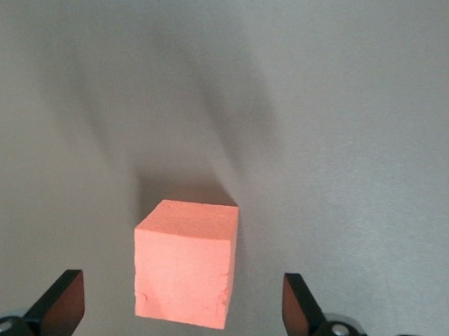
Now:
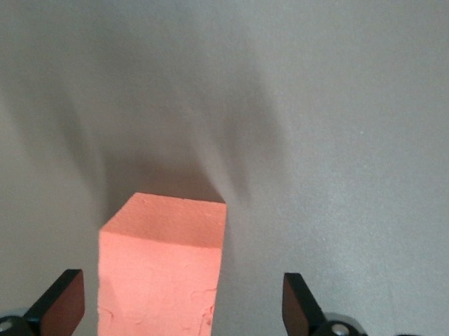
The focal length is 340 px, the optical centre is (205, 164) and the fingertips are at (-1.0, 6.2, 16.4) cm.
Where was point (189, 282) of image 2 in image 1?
[206, 268]
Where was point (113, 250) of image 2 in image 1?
[145, 244]
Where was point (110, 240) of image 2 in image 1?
[143, 236]
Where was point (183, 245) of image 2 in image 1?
[201, 239]
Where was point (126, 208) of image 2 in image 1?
[155, 211]
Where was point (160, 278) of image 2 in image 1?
[183, 265]
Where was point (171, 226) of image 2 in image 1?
[191, 224]
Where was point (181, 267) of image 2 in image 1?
[199, 256]
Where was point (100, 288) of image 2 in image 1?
[136, 275]
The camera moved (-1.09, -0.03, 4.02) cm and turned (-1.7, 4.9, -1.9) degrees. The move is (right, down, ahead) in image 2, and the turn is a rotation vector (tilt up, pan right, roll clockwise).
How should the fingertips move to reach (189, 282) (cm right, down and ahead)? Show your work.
In image 1: (206, 268)
Lens distortion: small
With the camera's turn undone = (206, 268) rotated by (1.7, -4.9, 1.9) degrees = (174, 257)
Disparity in y = 257 - 282 = -25 px
Pixels from centre = 257 - 164 = 93 px
Depth = (focal length × move down - pixels from centre × move ahead) / disparity = (340 × (-0.03) - 93 × 4.02) / (-25) = (-10.2 - 373.86) / (-25) = -384.06 / (-25) = 15.4 cm
Right of the camera = (x - centre x) × depth / focal length = (189 - 205) × 15.4 / 340 = -0.7 cm
Down from the camera = (y - centre y) × depth / focal length = (282 - 164) × 15.4 / 340 = 5.3 cm
From the fingertips = (right, down, depth) - fingertips = (-0.7, 5.3, 15.4) - (-1.0, 6.2, 16.4) = (0.3, -0.9, -1.0) cm
Between the fingers? yes
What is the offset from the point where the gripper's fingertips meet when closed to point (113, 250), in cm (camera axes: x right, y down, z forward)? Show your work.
In image 1: (145, 244)
Lens distortion: small
With the camera's turn undone = (145, 244) rotated by (1.7, -4.9, 1.9) degrees = (112, 232)
Disparity in y = 232 - 250 = -18 px
Pixels from centre = 232 - 164 = 68 px
Depth = (focal length × move down - pixels from centre × move ahead) / disparity = (340 × (-0.03) - 68 × 4.02) / (-18) = (-10.2 - 273.36) / (-18) = -283.56 / (-18) = 15.8 cm
Right of the camera = (x - centre x) × depth / focal length = (113 - 205) × 15.8 / 340 = -4.3 cm
Down from the camera = (y - centre y) × depth / focal length = (250 - 164) × 15.8 / 340 = 4.0 cm
From the fingertips = (right, down, depth) - fingertips = (-4.3, 4.0, 15.8) - (-1.0, 6.2, 16.4) = (-3.3, -2.2, -0.6) cm
Between the fingers? no
